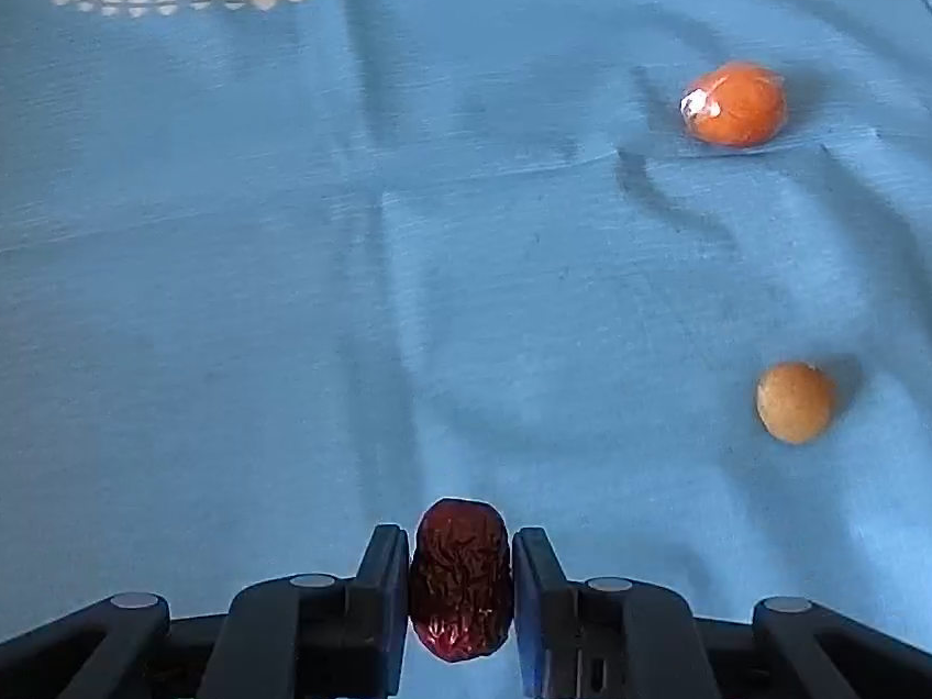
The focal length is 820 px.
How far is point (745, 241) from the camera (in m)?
0.295
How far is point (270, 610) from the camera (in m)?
0.093
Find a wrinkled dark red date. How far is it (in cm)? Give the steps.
Position in the image: (462, 588)
Edge pixels: (461, 499), (461, 662)
Apparent size = 662 − 499 = 163 px
Actual size ≈ 3.0 cm
Distance = focal length × actual size ÷ apparent size = 820 × 3.0 ÷ 163 = 15.1 cm
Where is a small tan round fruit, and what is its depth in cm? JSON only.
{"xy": [794, 401], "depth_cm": 24.9}
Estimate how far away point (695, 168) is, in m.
0.308
